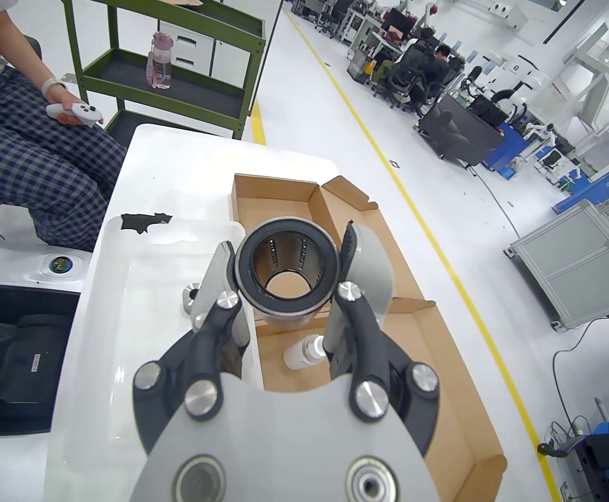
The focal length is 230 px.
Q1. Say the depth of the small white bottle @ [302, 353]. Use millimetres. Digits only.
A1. 318

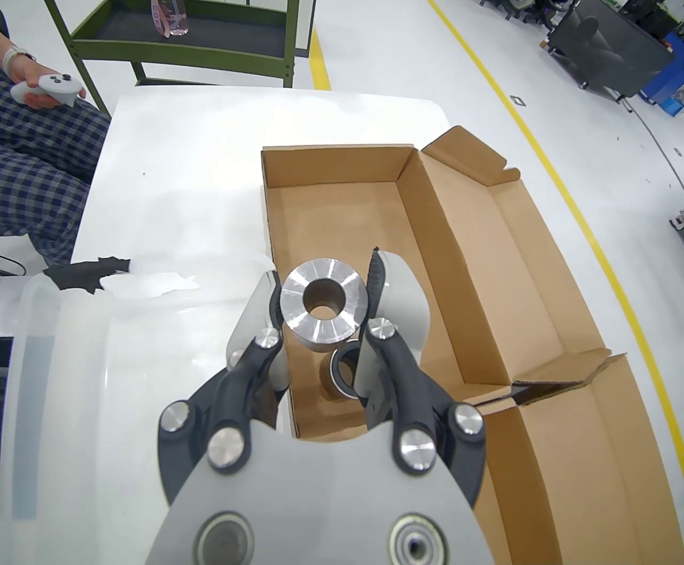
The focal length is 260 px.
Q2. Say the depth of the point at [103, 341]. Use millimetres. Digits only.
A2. 258

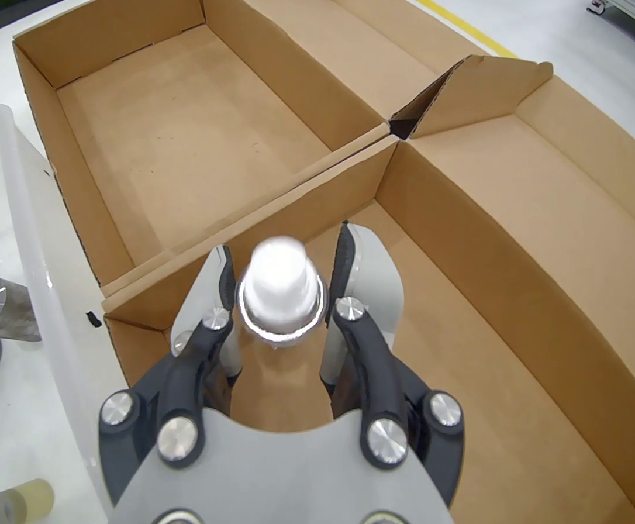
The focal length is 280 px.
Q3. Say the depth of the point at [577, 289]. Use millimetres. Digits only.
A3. 160

